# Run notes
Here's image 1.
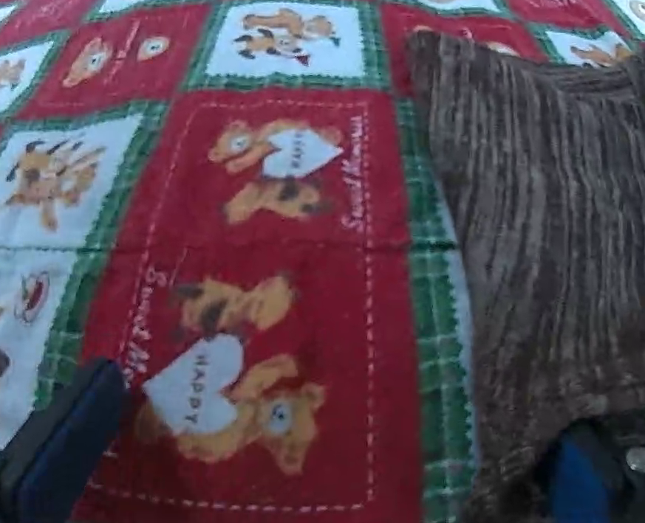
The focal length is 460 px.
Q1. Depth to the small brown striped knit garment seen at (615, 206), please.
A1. 134 mm.

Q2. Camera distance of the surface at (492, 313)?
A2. 115 mm.

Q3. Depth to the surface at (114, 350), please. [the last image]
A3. 113 mm.

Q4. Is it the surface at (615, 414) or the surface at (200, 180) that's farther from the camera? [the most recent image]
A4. The surface at (200, 180).

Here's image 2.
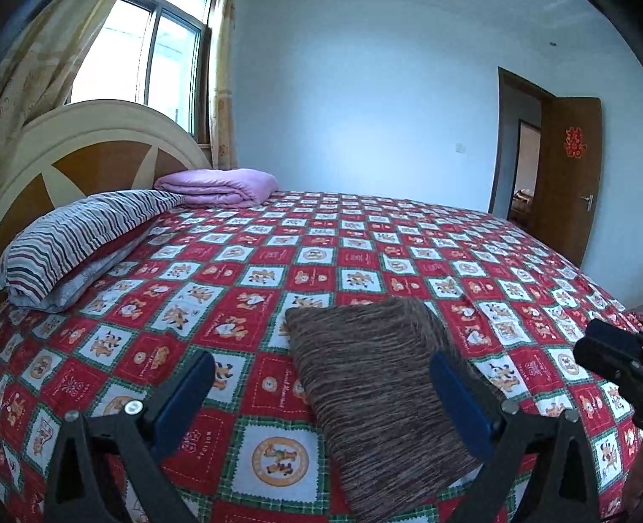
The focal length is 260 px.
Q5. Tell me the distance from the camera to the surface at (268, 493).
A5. 140 mm.

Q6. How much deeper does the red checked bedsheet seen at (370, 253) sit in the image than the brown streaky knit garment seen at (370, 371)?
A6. 362 mm.

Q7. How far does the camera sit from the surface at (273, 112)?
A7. 1944 mm.

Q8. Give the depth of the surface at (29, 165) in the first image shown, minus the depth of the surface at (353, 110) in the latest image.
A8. -1776 mm.

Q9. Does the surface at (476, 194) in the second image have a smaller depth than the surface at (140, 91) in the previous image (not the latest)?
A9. Nope.

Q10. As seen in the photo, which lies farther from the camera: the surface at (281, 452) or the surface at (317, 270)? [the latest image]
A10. The surface at (317, 270).

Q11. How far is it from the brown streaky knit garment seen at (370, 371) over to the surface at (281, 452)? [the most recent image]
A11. 120 mm.

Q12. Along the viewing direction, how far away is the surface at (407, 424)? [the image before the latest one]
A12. 102 mm.

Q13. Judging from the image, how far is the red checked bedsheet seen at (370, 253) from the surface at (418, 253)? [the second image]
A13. 147 mm.

